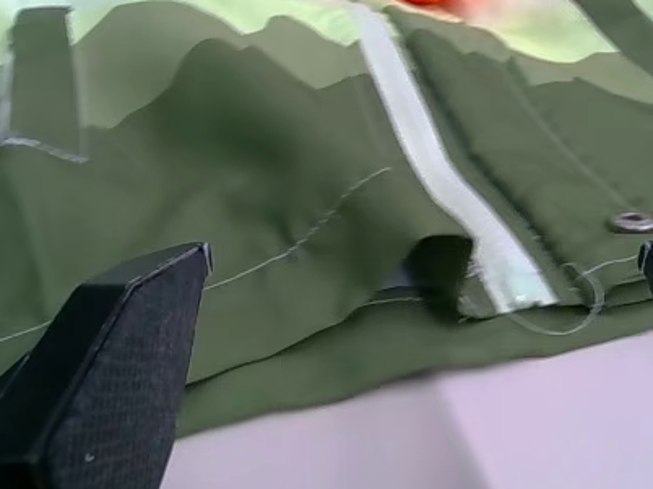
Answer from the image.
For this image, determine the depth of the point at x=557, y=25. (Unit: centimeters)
31.4 cm
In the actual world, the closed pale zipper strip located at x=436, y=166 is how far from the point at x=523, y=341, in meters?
0.066 m
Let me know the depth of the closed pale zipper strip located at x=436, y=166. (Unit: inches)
8.1 in
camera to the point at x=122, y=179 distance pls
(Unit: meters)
0.178 m
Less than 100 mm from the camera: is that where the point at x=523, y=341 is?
nope
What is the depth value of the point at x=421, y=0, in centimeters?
31.8 cm
